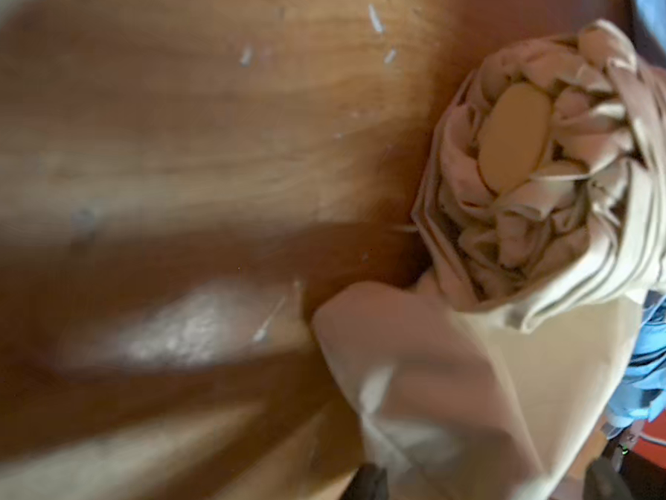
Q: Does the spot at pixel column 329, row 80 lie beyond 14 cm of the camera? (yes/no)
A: no
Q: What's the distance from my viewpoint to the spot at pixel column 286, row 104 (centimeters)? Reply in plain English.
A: From where the picture was taken, the spot at pixel column 286, row 104 is about 8.2 cm away.
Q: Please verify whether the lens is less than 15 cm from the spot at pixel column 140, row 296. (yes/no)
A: yes
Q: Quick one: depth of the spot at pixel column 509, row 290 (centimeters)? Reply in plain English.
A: From where the picture was taken, the spot at pixel column 509, row 290 is about 10.1 cm away.
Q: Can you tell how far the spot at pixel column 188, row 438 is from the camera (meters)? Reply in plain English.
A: The camera is separated from the spot at pixel column 188, row 438 by 0.093 m.
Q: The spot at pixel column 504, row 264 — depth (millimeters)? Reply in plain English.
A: In this image, the depth of the spot at pixel column 504, row 264 is roughly 101 mm.
